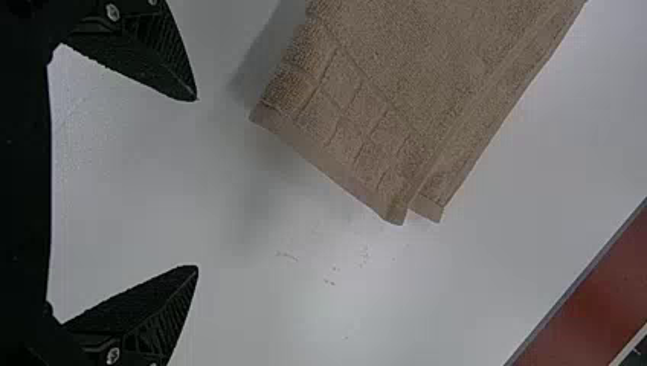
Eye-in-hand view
| nearest pick (point (537, 208), the brown towel at (435, 84)) | brown towel at (435, 84) |
| point (148, 202) ↔ the brown towel at (435, 84) distance (mm) | 218 |
| point (180, 173) z-depth (mm) | 217 |
| camera depth of point (148, 202) (mm) | 216 |
| nearest to cam (point (568, 112)|point (609, 237)) | point (568, 112) |
| point (507, 270) camera range (mm) | 338 |
| point (562, 81) z-depth (mm) | 285 |
